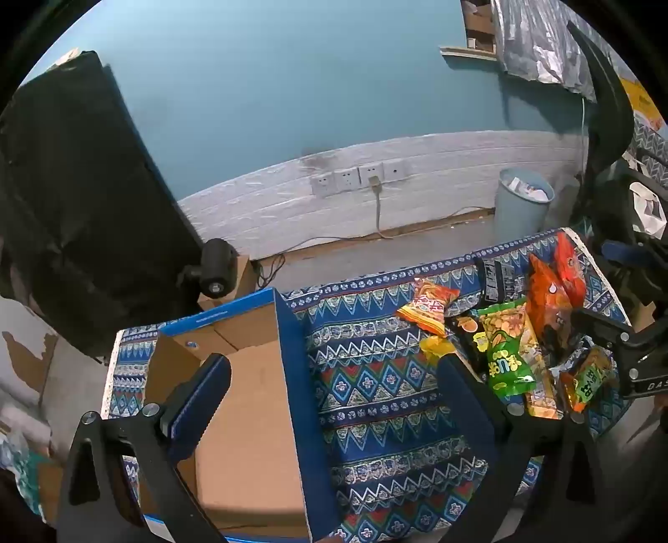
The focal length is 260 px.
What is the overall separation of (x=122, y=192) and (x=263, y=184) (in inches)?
18.88

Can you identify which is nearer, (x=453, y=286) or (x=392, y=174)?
(x=453, y=286)

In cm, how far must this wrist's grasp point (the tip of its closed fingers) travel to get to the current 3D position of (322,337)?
25.5

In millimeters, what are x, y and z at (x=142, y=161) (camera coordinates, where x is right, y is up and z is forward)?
(-622, 394, 601)

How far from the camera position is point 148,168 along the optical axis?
0.63 metres

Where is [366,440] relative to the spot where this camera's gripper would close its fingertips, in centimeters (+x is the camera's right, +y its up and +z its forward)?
(4.2, -16.3, 14.4)

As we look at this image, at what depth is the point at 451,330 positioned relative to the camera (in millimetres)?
363

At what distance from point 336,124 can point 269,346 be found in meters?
0.67

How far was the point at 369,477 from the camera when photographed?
0.785 feet

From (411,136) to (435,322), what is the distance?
0.69 meters

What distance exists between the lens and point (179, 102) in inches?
21.17

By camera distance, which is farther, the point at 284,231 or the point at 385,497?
the point at 284,231

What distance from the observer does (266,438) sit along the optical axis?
1.010ft

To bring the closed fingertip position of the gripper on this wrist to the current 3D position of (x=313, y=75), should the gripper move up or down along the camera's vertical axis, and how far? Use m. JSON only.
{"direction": "up", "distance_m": 0.627}

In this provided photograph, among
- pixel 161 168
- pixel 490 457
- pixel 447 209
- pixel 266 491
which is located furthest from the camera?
pixel 447 209

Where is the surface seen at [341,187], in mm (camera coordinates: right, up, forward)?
(32, 332, 868)

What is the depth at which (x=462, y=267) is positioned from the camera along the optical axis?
411 millimetres

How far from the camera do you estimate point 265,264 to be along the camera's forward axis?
1079 millimetres

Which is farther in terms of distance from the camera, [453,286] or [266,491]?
[453,286]

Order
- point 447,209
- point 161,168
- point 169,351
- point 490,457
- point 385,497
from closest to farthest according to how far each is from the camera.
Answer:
1. point 490,457
2. point 385,497
3. point 169,351
4. point 161,168
5. point 447,209

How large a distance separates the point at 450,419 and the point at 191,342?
41.8 cm

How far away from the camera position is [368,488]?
0.23 m

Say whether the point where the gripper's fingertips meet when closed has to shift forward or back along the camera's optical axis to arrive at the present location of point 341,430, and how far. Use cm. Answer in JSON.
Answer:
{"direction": "forward", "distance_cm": 15.4}

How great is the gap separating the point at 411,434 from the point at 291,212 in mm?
828

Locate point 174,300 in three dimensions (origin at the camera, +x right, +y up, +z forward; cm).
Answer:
(-53.1, -6.5, 74.5)

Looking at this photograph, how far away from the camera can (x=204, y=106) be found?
1.884 ft

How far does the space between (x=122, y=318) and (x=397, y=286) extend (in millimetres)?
689
